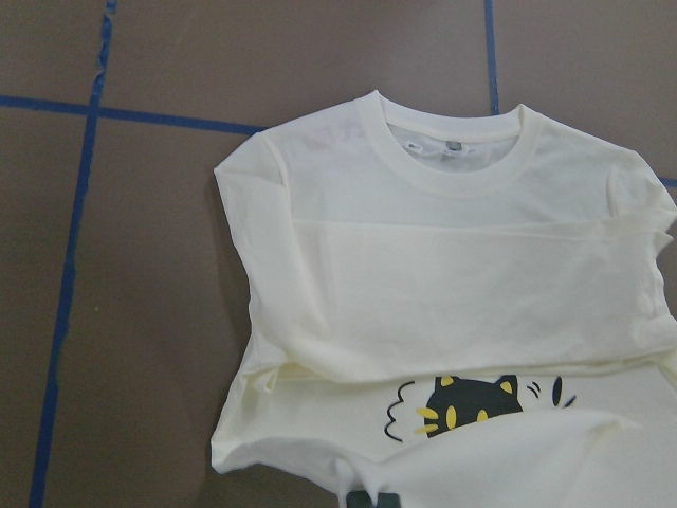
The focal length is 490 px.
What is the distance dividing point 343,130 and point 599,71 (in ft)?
1.015

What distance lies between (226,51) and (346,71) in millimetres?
118

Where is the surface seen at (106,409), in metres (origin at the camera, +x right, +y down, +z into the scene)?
(-0.182, 0.119, 0.383)

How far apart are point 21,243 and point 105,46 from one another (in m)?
0.203

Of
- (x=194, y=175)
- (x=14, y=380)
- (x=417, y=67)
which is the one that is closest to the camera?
(x=14, y=380)

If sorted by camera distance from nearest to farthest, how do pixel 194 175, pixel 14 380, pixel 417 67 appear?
pixel 14 380, pixel 194 175, pixel 417 67

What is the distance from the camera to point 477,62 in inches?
20.20

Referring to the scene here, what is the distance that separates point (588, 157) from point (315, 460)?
401 millimetres

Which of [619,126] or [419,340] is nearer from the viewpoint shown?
[419,340]

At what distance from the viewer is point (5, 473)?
355 mm

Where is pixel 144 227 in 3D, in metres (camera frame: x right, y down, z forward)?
(-0.167, -0.025, 0.421)

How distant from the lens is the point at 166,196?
1.411ft

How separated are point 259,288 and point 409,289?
0.411 feet

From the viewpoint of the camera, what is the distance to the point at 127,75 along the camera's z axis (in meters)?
0.457

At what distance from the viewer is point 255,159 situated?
1.393 feet

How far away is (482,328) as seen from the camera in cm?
42.0

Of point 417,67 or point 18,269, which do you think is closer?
point 18,269

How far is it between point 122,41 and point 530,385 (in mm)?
485

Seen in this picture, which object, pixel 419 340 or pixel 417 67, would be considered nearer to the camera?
pixel 419 340

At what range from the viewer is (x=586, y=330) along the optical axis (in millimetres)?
436

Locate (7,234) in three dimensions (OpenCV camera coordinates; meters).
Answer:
(-0.265, -0.018, 0.393)

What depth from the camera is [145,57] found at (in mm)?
466

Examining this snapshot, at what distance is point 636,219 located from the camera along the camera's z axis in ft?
1.515
